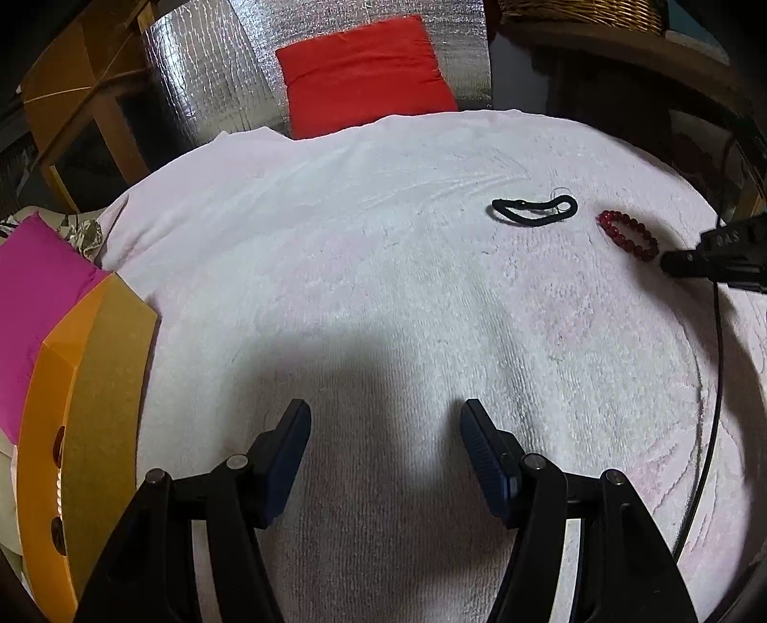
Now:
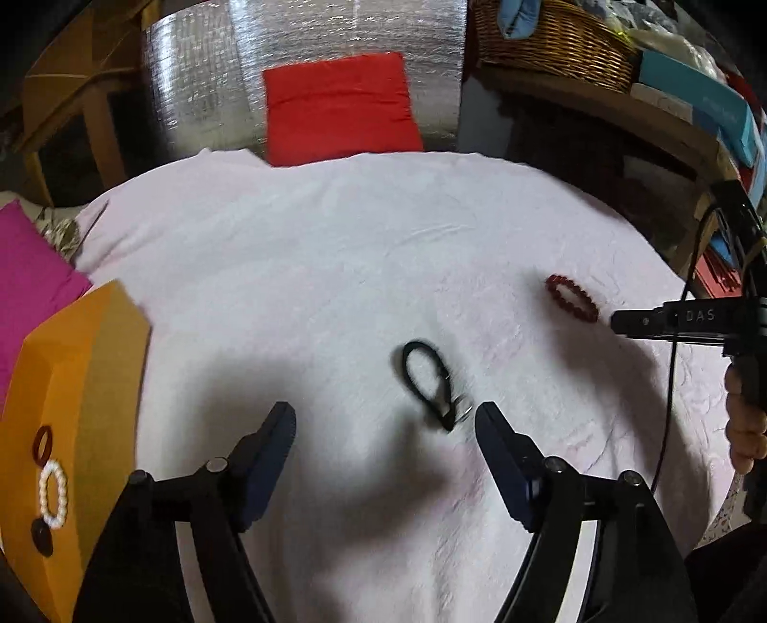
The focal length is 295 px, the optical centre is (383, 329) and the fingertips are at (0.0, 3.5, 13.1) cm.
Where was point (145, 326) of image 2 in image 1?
[152, 317]
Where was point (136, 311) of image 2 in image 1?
[141, 302]
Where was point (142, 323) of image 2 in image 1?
[148, 314]
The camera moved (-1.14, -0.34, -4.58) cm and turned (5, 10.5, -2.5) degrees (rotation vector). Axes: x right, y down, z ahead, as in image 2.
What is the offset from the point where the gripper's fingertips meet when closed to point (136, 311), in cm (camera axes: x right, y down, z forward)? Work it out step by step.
Match in image 1: (141, 302)
Lens distortion: noticeable, but triangulation still works here
With the camera's turn undone = (141, 302) rotated by (-5, -10.5, 2.5) degrees = (37, 311)
Shift in x = 37 - 136 = -99 px
Pixels from centre = 37 - 383 = -346 px
Depth = (focal length · move right - pixels from centre · move ahead) / shift = (295 · (-1.14) - (-346) · (-4.58)) / (-99) = (-336.3 - 1584.68) / (-99) = -1920.98 / (-99) = 19.4 cm
Right of the camera ≈ -22.0 cm
Down from the camera ≈ -1.6 cm
Offset = (right, down, depth) - fingertips = (-22.0, -1.6, 19.4) - (0.0, 3.5, 13.1) = (-22.0, -5.1, 6.3) cm
Between the fingers? no
